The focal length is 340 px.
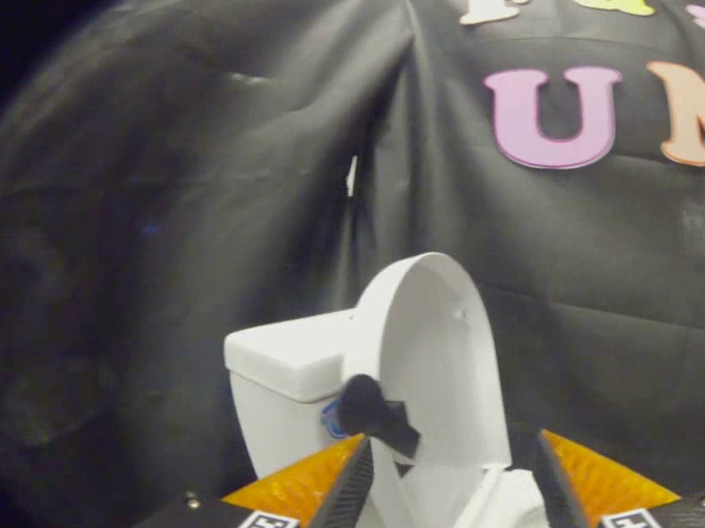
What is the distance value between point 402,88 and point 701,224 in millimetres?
840

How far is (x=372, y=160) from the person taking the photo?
2.693 feet

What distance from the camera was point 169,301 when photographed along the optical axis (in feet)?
1.657

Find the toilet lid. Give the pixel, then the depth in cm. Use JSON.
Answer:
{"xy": [438, 359], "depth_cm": 41.9}

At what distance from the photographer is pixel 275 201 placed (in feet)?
2.022

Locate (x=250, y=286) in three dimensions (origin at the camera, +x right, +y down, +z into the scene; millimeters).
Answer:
(-180, 38, 585)

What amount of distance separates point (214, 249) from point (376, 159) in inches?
18.37

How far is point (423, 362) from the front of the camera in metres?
0.383

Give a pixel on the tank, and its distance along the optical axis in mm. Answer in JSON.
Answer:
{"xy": [287, 381], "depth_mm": 246}

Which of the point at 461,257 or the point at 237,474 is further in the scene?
the point at 461,257

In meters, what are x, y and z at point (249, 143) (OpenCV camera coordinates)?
(-0.207, -0.258, 0.594)

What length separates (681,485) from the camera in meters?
0.349

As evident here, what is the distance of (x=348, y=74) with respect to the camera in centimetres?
72.8

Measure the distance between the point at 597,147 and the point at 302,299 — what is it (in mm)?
740

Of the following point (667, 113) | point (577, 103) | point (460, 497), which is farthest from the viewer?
point (577, 103)

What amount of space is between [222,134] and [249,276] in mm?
305

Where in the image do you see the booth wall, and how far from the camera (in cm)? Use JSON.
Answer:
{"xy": [177, 233], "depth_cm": 52.4}

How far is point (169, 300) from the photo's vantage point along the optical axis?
1.657 ft

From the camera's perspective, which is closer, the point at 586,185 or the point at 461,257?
the point at 586,185

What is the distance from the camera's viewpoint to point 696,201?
0.435m
